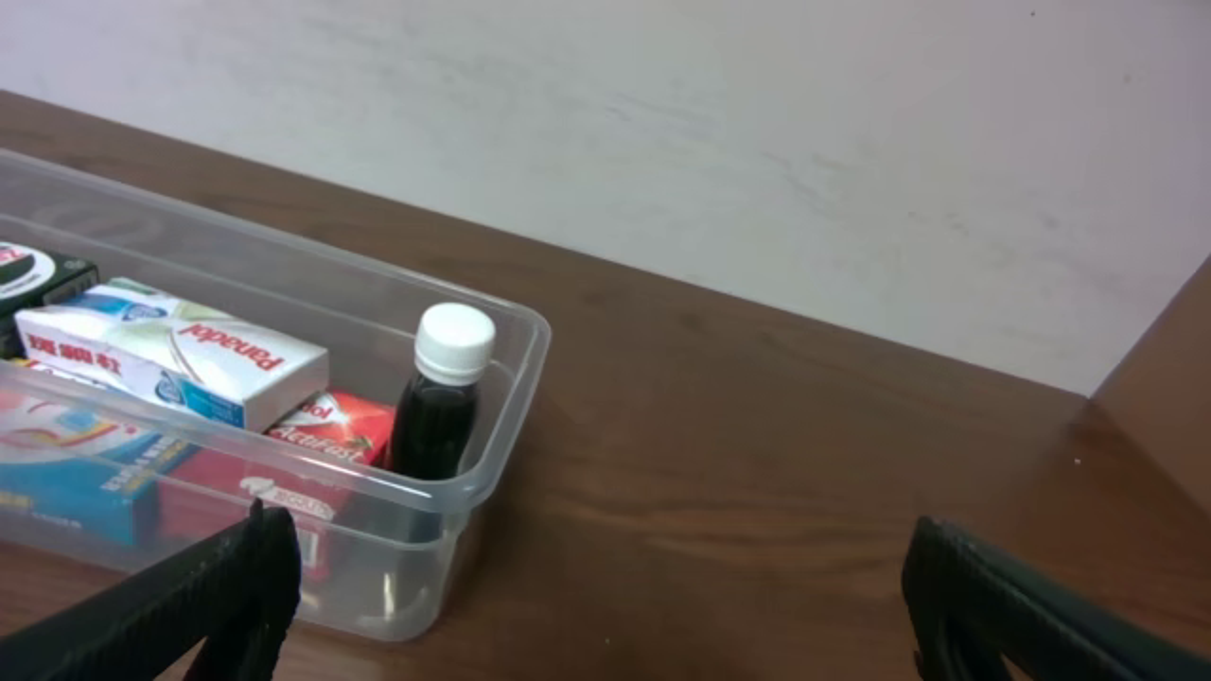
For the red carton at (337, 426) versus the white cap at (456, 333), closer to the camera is the white cap.
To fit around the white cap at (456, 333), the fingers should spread 2.8 cm.
